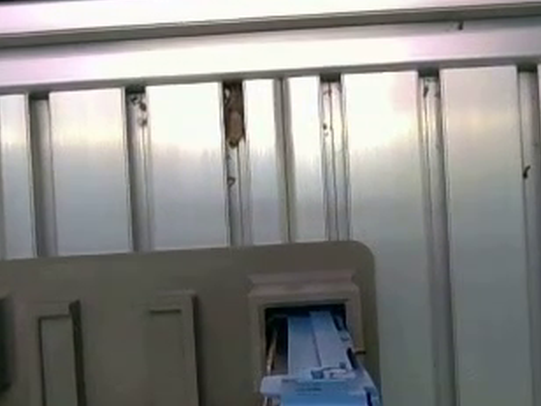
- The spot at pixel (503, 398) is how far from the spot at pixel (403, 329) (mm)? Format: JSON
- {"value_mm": 49}
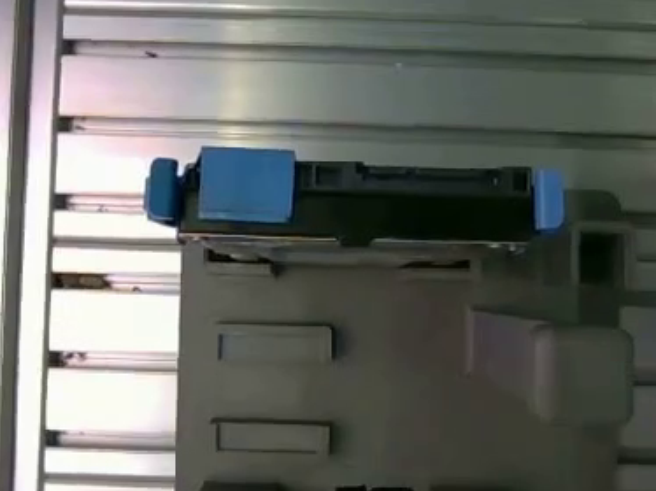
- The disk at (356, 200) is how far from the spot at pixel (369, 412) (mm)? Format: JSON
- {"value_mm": 170}
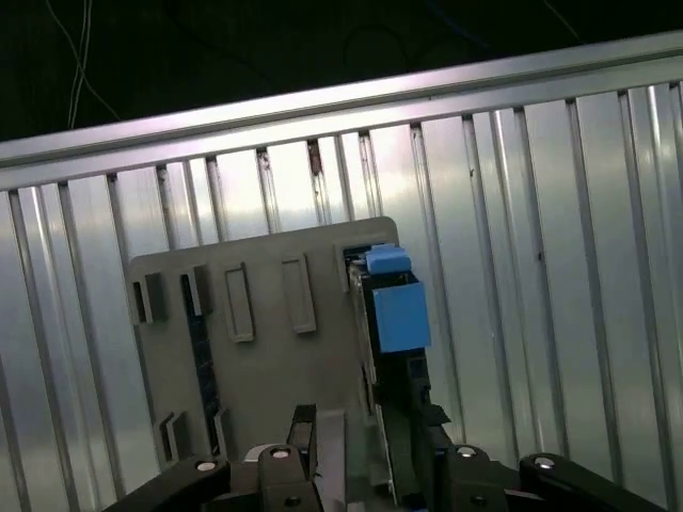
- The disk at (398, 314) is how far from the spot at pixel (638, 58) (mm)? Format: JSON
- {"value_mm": 301}
